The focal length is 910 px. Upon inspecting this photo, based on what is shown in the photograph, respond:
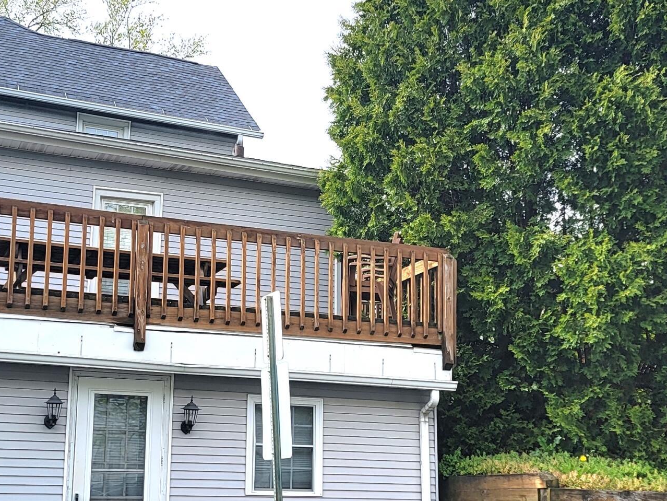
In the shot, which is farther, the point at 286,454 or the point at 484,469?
the point at 484,469

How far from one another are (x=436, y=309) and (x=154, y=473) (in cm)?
395

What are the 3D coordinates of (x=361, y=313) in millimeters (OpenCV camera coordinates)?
(334, 766, 11033)

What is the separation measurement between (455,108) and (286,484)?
5662mm

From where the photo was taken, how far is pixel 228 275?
32.5ft

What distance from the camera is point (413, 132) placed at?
13.1 metres

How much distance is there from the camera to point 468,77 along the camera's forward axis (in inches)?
495

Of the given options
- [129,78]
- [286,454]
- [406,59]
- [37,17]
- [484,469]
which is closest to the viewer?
[286,454]

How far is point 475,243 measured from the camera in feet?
40.7

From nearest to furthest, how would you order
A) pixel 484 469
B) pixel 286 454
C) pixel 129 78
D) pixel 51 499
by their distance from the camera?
1. pixel 286 454
2. pixel 51 499
3. pixel 484 469
4. pixel 129 78

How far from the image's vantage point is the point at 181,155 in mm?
12551

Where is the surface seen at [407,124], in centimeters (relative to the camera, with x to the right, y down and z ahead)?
(103, -178, 1312)

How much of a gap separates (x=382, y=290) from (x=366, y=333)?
2.35 ft

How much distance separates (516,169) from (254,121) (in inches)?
237

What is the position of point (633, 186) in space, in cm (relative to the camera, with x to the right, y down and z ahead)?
(380, -80, 1179)

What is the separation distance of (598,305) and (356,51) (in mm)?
5747

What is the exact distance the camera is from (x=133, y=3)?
27903 millimetres

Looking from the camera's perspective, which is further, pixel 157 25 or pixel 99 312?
pixel 157 25

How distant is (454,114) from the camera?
1274 centimetres

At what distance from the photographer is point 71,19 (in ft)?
89.0

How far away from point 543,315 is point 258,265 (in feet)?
12.6

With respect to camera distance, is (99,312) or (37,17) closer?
(99,312)

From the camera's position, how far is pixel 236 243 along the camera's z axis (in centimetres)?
1270
